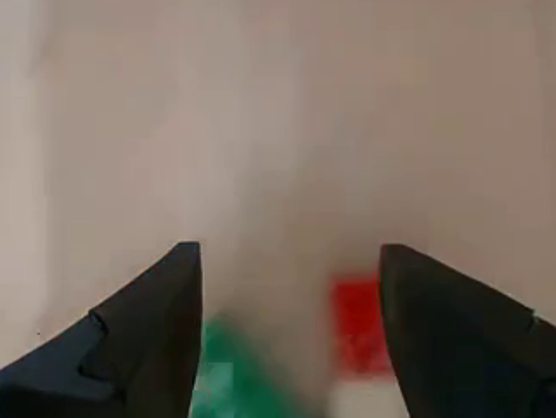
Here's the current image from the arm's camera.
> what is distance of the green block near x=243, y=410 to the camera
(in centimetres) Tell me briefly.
The camera is separated from the green block near x=243, y=410 by 18.4 cm.
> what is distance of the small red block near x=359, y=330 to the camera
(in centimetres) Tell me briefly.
The camera is separated from the small red block near x=359, y=330 by 19.0 cm.
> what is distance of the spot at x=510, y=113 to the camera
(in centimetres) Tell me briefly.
The camera is separated from the spot at x=510, y=113 by 20.7 cm.
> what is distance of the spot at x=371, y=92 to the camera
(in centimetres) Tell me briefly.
The camera is separated from the spot at x=371, y=92 by 20.5 cm.
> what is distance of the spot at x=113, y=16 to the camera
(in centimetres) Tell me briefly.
The camera is separated from the spot at x=113, y=16 by 20.1 cm.
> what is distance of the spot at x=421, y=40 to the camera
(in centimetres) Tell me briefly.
The camera is separated from the spot at x=421, y=40 by 20.6 cm.
